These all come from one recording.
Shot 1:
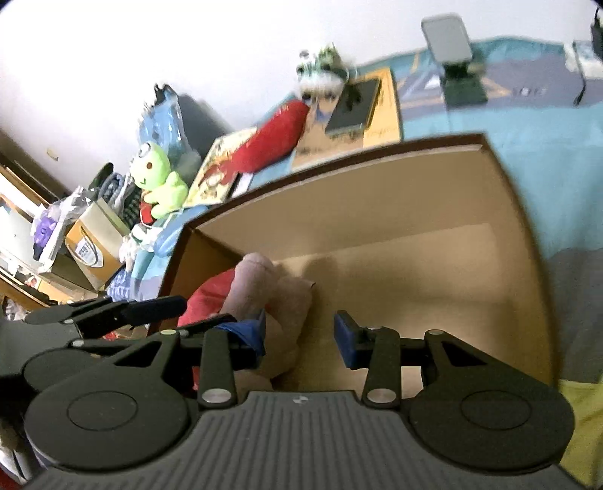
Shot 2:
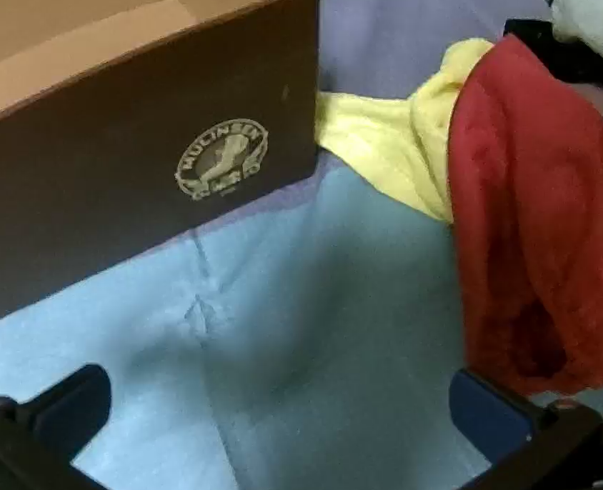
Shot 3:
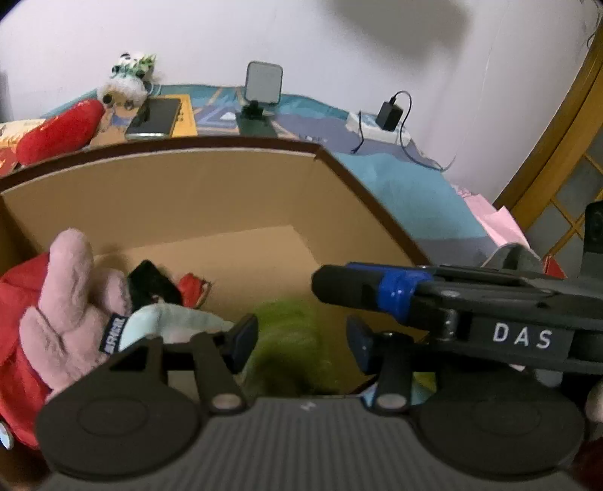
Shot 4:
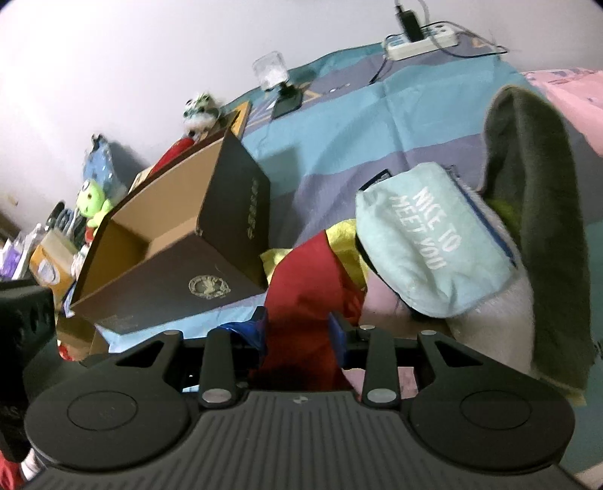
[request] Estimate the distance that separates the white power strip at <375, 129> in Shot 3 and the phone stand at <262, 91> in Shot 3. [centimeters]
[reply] About 29.1 cm.
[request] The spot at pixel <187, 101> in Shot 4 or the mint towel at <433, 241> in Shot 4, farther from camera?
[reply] The spot at pixel <187, 101> in Shot 4.
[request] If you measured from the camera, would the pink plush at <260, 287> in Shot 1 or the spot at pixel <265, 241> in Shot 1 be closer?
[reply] The pink plush at <260, 287> in Shot 1 is in front.
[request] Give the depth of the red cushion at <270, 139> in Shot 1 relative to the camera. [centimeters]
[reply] The red cushion at <270, 139> in Shot 1 sits about 46.9 cm away.
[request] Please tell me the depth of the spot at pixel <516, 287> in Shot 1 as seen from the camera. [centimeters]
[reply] About 15.7 cm from the camera.
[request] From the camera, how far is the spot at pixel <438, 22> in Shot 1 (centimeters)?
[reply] Looks like 28.4 cm.
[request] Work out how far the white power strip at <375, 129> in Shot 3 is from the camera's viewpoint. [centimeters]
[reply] Approximately 60.8 cm.
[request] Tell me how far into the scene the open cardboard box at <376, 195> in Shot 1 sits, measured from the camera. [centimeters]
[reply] 24.5 cm.
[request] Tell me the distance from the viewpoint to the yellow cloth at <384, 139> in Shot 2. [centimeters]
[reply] Looks like 26.0 cm.
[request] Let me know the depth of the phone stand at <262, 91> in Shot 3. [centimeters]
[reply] 44.4 cm, roughly.
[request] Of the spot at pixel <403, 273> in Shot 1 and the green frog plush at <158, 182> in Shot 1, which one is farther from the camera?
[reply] the green frog plush at <158, 182> in Shot 1
